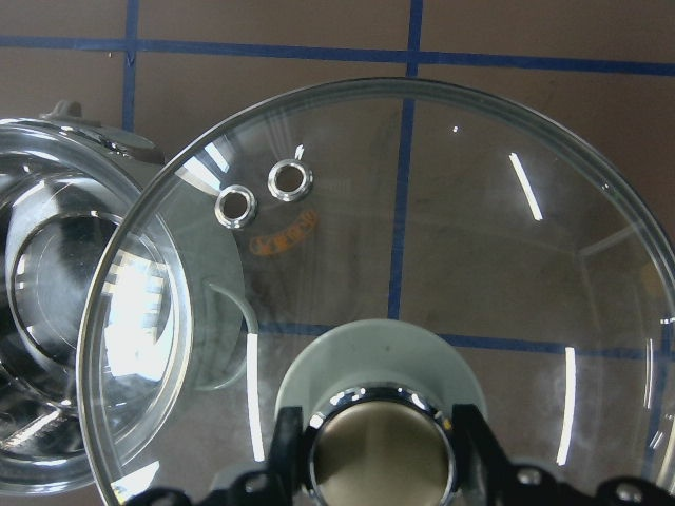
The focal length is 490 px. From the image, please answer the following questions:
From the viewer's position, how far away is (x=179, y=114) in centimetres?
42.0

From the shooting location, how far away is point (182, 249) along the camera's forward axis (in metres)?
0.230

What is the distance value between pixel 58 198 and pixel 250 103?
0.171m

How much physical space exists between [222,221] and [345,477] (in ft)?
0.458

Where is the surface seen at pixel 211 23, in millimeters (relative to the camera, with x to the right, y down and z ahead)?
(-112, -192, 412)

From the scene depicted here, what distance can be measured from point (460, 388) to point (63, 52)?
0.442 metres

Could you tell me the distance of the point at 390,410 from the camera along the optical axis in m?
0.131

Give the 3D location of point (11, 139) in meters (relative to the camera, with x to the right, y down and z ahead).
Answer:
(-0.209, -0.069, 0.305)

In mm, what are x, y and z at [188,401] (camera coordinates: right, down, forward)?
(-79, 77, 247)

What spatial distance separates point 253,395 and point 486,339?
24.2cm

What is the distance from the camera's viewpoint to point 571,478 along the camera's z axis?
0.888 feet

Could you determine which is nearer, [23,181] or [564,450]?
[564,450]

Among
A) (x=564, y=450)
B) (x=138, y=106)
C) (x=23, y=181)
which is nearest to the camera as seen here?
(x=564, y=450)

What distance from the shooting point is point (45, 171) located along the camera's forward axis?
0.354 m

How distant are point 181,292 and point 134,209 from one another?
51 millimetres

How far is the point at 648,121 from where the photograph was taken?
400mm

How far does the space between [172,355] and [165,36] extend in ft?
0.978

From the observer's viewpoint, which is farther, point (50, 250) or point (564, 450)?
point (50, 250)

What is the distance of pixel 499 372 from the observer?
0.405m

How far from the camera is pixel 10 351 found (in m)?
0.393

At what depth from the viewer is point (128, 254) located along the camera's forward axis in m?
0.214

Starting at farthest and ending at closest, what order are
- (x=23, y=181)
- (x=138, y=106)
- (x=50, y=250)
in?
1. (x=138, y=106)
2. (x=50, y=250)
3. (x=23, y=181)
